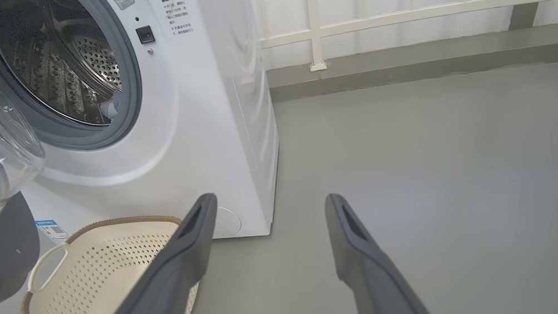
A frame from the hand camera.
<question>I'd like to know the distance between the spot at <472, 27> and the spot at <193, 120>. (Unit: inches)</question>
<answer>roughly 49.5 inches</answer>
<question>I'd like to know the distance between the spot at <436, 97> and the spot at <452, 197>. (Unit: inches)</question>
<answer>roughly 19.7 inches</answer>
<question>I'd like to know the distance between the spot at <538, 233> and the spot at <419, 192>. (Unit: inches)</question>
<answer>roughly 8.2 inches</answer>
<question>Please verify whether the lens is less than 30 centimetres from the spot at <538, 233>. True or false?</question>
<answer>false</answer>
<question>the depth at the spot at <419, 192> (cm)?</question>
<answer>The depth is 63.5 centimetres.</answer>
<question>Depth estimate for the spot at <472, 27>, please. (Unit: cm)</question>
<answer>Maybe 113.4 centimetres.</answer>
